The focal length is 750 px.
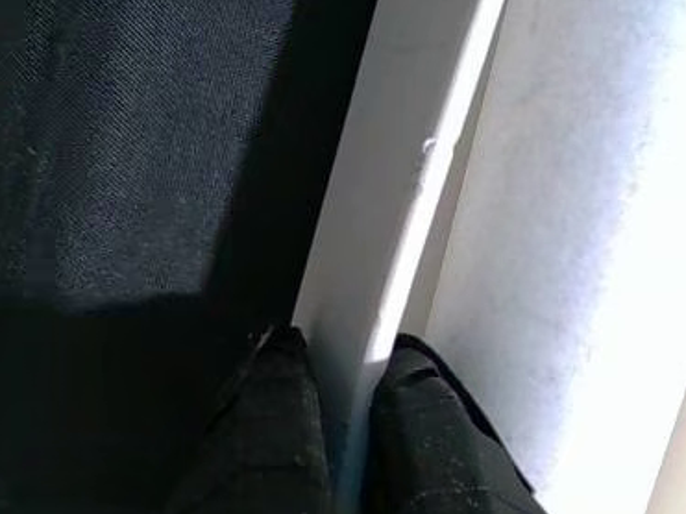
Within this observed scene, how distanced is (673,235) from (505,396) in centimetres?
3.0

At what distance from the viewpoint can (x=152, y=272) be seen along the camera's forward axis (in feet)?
0.352

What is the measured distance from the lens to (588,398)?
100mm

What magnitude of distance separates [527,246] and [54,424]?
0.231ft

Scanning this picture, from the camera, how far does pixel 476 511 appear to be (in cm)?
6.6

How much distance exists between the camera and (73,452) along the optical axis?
0.352 ft

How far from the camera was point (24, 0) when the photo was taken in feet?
0.327

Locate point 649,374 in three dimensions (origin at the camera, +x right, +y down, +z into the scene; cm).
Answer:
(4.0, 1.5, 10.4)

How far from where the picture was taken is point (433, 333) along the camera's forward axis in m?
0.104

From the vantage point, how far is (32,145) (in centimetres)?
10.1

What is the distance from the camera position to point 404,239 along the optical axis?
0.088 m

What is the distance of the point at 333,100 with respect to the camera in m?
0.112

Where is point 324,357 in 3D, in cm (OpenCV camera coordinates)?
(-0.2, 1.3, 9.9)

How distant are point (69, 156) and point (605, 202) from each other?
0.071 meters

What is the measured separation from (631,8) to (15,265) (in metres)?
0.087

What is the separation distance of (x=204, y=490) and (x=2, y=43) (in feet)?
0.227

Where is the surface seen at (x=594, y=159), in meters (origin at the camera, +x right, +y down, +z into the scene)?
(0.031, -0.012, 0.099)

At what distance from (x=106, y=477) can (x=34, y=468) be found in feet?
0.035
